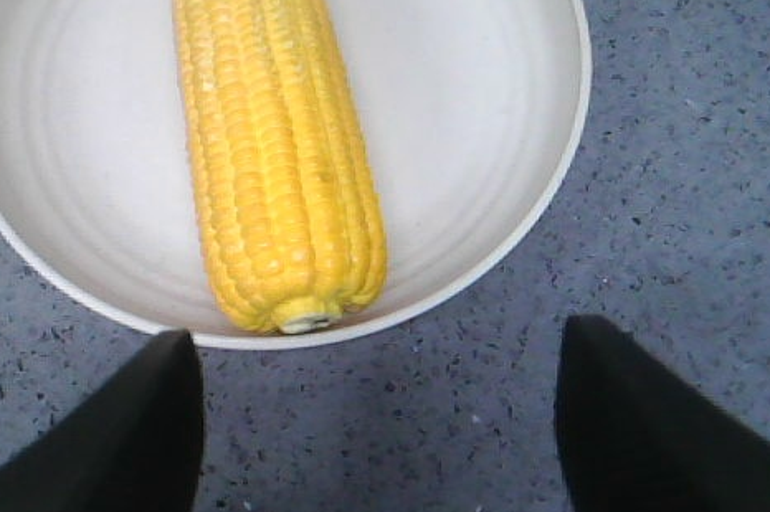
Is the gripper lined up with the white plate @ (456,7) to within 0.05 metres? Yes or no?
yes
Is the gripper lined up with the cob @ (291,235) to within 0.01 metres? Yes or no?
no
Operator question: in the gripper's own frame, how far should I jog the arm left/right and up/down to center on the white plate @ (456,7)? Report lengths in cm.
3.0 centimetres right and 2.1 centimetres up
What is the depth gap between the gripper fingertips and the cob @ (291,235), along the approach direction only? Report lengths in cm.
7.9 centimetres
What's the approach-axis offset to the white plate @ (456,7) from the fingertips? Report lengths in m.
0.183 metres
